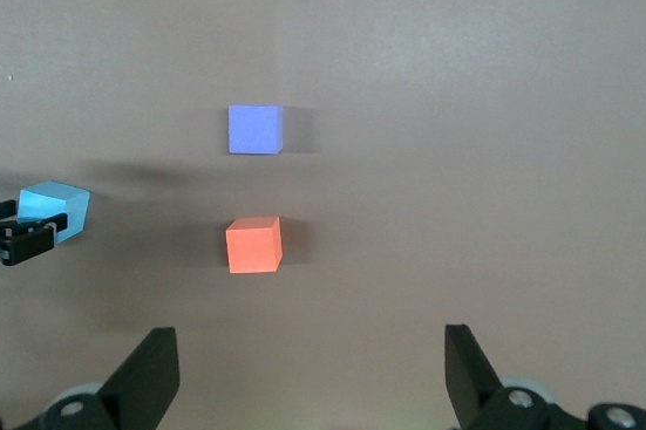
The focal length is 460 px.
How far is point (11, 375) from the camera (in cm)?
70.1
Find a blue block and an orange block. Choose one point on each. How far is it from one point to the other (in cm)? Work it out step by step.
Blue block: pixel (42, 200), depth ≈ 58.7 cm
Orange block: pixel (253, 237), depth ≈ 60.0 cm
Gap across the image ≈ 27.8 cm
Depth gap = 60.0 - 58.7 = 1.3 cm
Total distance = √(gap across the image² + depth gap²) = √(27.8² + 1.3²) = 27.8 cm
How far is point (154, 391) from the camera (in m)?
0.130
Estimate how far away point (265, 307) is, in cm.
67.4
